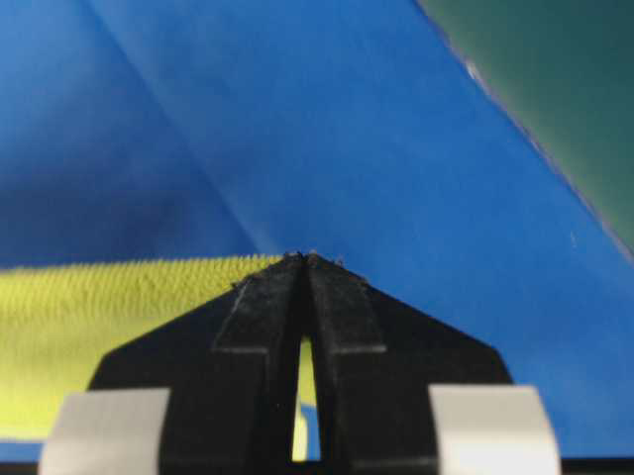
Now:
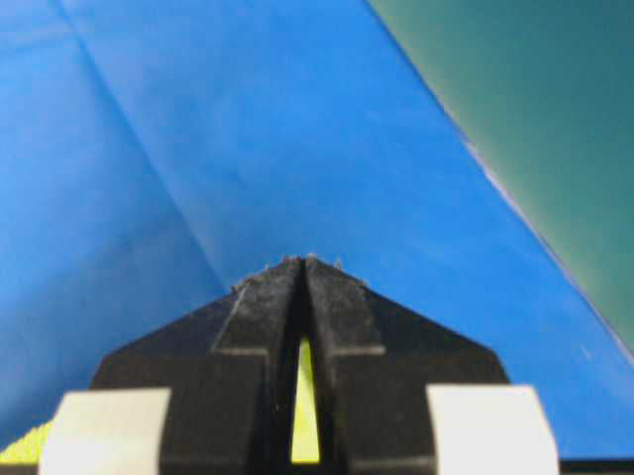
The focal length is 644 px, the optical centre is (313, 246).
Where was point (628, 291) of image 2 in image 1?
[613, 176]
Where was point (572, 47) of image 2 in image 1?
out of view
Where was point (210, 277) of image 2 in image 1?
[208, 177]
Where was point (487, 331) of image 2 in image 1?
[477, 217]
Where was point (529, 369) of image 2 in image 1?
[518, 251]
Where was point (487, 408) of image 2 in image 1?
on the gripper
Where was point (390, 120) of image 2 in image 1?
[378, 23]
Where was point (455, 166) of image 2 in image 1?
[442, 65]
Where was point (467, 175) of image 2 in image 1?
[454, 73]
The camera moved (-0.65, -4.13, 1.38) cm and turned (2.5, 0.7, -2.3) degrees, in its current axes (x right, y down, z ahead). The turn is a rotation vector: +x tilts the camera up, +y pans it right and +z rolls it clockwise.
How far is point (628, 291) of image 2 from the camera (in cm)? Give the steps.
Match in image 1: (613, 176)
Lens distortion: small
Without the rotation = (613, 176) rotated by (-2.5, -0.7, 2.3) degrees = (604, 216)
Disparity in y = 216 − 291 = -75 px
Pixels from centre = 216 − 246 = -30 px
Depth = (focal length × move down − pixels from centre × move ahead) ÷ disparity = (644 × (-4.13) − (-30) × 1.38) ÷ (-75) = (-2659.72 − (-41.4)) ÷ (-75) = -2618.32 ÷ (-75) = 34.9 cm
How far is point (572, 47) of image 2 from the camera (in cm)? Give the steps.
Match in image 1: out of view, so can't triangulate
Depth by eye ≈ 40.7 cm
